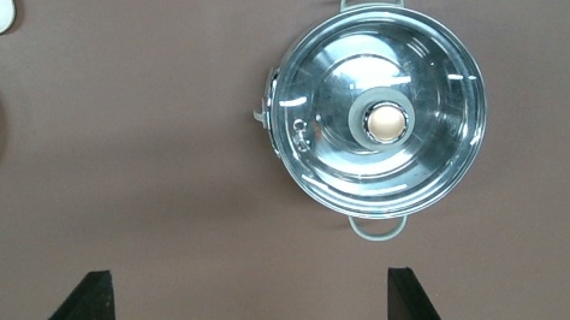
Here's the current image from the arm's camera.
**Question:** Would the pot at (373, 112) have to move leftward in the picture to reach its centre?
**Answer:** Yes.

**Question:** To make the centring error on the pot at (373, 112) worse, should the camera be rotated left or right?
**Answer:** Left.

